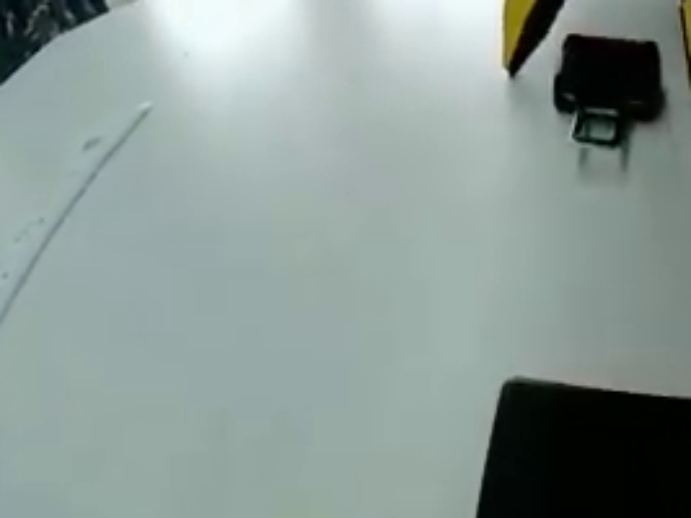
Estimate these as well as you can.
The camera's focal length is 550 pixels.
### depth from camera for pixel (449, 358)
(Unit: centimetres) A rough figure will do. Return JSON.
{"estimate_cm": 16}

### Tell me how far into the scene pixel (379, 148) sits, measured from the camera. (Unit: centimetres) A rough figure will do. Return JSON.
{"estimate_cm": 26}

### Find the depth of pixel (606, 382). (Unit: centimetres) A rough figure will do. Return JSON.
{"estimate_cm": 14}

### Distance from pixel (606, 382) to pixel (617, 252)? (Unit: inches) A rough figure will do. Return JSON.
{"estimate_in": 2}

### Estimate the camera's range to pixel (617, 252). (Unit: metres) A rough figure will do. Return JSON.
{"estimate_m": 0.17}

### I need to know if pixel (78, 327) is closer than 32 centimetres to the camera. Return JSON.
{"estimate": true}

